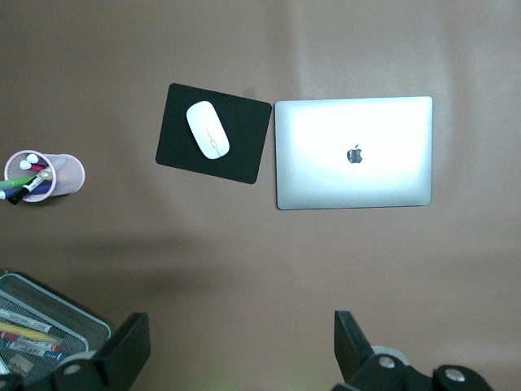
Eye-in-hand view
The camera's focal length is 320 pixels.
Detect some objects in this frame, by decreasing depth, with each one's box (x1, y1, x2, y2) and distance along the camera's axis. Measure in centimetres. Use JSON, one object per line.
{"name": "marker", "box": [6, 341, 67, 362], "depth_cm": 63.2}
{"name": "marker", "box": [0, 332, 61, 353], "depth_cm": 62.7}
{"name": "yellow pencil", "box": [0, 322, 58, 343], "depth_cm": 62.6}
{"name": "marker", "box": [0, 308, 52, 333], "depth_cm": 62.5}
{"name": "black mouse pad", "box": [155, 83, 272, 184], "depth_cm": 62.2}
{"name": "silver laptop", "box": [274, 97, 432, 209], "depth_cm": 61.8}
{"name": "black mesh tray", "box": [0, 272, 111, 383], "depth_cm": 61.0}
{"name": "white computer mouse", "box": [186, 101, 230, 160], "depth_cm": 60.7}
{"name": "white pen cup", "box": [4, 150, 85, 203], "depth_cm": 60.4}
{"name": "marker", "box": [0, 183, 51, 200], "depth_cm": 57.4}
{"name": "marker", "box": [7, 167, 52, 204], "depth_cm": 55.1}
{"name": "marker", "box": [0, 176, 34, 190], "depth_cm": 52.8}
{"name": "marker", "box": [26, 153, 48, 165], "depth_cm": 52.5}
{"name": "marker", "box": [19, 160, 47, 172], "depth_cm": 52.1}

